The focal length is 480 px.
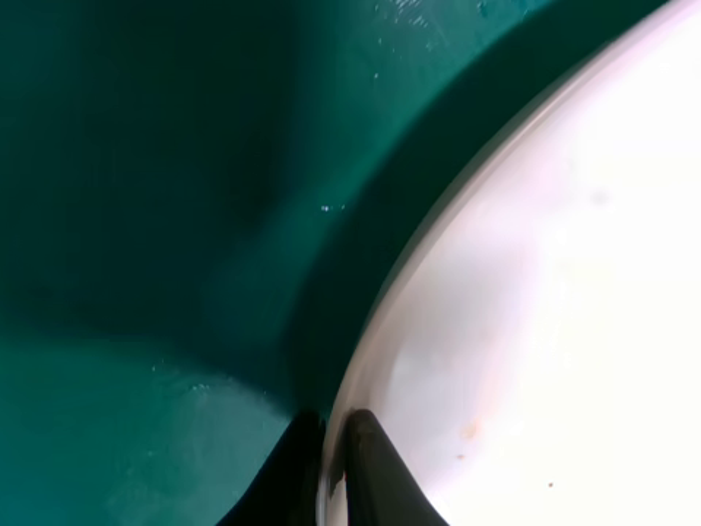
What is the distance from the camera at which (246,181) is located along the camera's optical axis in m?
0.077

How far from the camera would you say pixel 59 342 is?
0.082m

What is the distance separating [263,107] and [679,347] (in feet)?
0.344

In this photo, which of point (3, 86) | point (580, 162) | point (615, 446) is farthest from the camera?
point (615, 446)

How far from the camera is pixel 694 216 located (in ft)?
0.315

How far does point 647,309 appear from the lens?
0.103 meters

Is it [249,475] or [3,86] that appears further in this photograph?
[249,475]

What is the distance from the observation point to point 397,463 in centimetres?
7.0

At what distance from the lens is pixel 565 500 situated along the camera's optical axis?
123 mm

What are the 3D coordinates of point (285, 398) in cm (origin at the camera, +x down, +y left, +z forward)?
(2.7, 1.3, 9.3)

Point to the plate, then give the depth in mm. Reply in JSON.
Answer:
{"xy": [596, 294], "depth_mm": 99}

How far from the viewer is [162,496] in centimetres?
10.1

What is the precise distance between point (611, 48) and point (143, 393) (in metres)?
0.102

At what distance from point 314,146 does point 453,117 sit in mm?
23

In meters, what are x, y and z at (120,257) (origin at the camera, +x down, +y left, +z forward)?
(-0.001, 0.039, 0.078)

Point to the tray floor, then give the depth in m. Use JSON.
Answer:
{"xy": [43, 219], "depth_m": 0.073}

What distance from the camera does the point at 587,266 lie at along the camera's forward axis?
0.095m

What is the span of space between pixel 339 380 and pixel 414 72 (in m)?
0.058

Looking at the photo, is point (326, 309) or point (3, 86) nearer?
point (3, 86)
